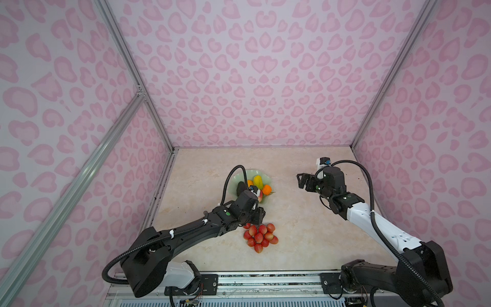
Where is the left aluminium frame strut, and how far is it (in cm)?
(138, 96), 90.9 cm
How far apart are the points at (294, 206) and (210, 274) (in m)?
0.490
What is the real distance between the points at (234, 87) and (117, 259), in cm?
84.4
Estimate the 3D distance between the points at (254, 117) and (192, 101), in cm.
34.8
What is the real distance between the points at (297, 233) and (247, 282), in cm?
29.7
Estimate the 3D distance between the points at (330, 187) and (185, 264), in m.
0.553
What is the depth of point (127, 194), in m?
0.871
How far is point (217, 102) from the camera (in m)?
1.034
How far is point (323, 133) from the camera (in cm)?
119.8
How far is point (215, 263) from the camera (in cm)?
80.7
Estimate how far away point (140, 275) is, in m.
0.415
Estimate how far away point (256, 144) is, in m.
1.254
